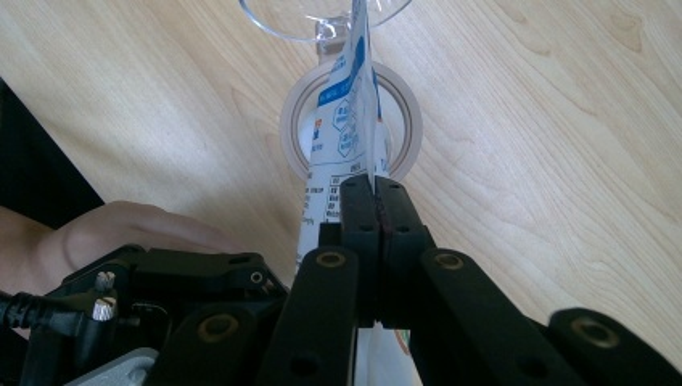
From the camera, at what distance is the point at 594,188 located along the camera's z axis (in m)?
0.29

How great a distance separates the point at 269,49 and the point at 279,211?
0.433ft

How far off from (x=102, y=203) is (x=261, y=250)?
14.5cm

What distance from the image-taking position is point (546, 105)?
287 millimetres

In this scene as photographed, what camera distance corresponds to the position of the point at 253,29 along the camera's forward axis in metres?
0.28

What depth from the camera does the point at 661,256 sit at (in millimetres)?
294

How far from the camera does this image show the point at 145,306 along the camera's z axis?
13.5cm

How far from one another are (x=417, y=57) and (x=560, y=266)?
21.2 cm

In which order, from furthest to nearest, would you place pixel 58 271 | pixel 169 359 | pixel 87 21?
pixel 87 21 → pixel 58 271 → pixel 169 359

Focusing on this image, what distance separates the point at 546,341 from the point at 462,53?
27.8 centimetres

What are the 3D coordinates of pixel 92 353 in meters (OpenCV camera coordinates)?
(-0.064, 0.041, 0.089)

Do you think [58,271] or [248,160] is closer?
[58,271]

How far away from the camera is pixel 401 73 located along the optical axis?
0.933 ft

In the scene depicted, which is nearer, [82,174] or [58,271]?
[58,271]

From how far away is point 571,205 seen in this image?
29.1 centimetres

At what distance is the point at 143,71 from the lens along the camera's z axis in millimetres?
281

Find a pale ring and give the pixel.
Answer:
(298, 121)

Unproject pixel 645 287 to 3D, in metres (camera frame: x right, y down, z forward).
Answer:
(0.259, 0.080, 0.295)
